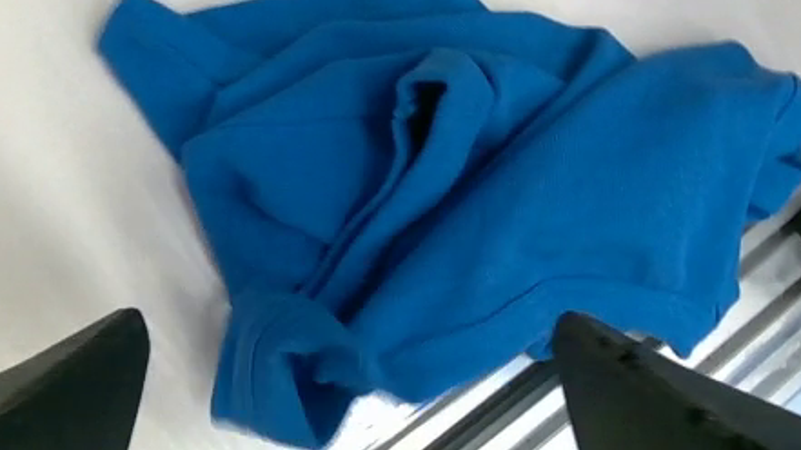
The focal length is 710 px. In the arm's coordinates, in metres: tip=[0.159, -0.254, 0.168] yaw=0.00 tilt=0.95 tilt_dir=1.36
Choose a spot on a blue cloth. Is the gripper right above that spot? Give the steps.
Blue cloth: at (429, 173)
Going straight down, the gripper lands at: (281, 314)
Offset right in the image ≈ 0.057 m
Offset up in the image ≈ 0.053 m
Image right, in the arm's axes = (cos(yaw), sin(yaw)) = (cos(0.00), sin(0.00)) = (1.000, 0.000)
Image up, in the arm's axes = (-sin(yaw), cos(yaw)) = (0.000, 1.000)
Move = offset right · image right + offset up · image up = 0.057 · (1.000, 0.000) + 0.053 · (0.000, 1.000) = (0.057, 0.053) m
Target = tip + move = (0.159, -0.254) + (0.057, 0.053) = (0.216, -0.201) m
Length of the move = √(0.057² + 0.053²) = 0.078 m
Lined up (within 0.02 m)? 0.078 ≥ 0.02, so no
